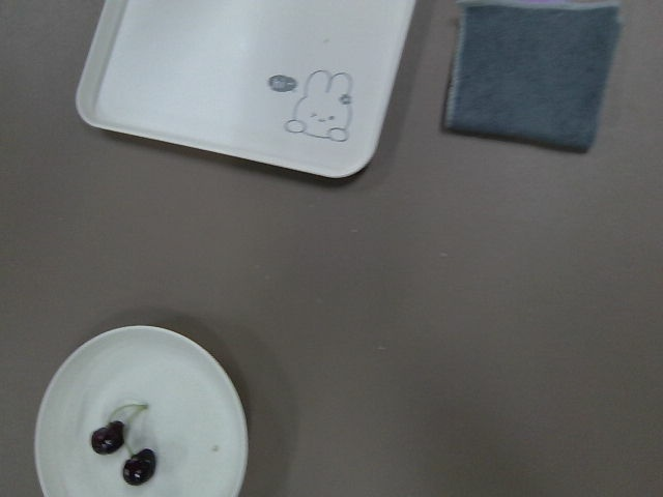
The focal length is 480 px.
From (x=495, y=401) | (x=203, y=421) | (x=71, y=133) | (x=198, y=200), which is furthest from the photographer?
(x=71, y=133)

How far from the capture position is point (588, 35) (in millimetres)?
395

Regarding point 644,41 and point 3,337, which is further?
point 3,337

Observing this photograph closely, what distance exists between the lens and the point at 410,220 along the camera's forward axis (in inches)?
16.29

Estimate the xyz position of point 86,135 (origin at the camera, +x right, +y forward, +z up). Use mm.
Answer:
(-249, 484, 113)

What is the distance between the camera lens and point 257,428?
1.371ft

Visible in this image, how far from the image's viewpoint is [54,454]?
434mm

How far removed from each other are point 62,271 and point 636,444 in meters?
0.524

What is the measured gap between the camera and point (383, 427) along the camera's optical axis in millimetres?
399

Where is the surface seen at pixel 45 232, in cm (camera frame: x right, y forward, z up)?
(-28.9, 48.0, 1.5)

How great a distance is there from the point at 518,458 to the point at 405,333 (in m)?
0.129

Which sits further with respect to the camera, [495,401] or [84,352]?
[84,352]

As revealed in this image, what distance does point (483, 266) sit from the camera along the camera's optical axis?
0.398m

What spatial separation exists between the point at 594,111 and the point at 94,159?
46.0 centimetres

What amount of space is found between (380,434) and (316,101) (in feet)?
0.976

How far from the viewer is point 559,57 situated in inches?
15.61

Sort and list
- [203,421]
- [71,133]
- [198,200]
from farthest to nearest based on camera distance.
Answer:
[71,133] > [198,200] > [203,421]

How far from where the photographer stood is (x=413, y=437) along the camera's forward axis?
15.50 inches

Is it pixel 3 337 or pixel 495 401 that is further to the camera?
pixel 3 337

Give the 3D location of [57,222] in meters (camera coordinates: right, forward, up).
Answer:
(-0.275, 0.479, 0.025)

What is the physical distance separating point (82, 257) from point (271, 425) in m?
0.246

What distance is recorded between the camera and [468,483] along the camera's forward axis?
38.2 cm

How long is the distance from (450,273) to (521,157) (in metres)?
0.114
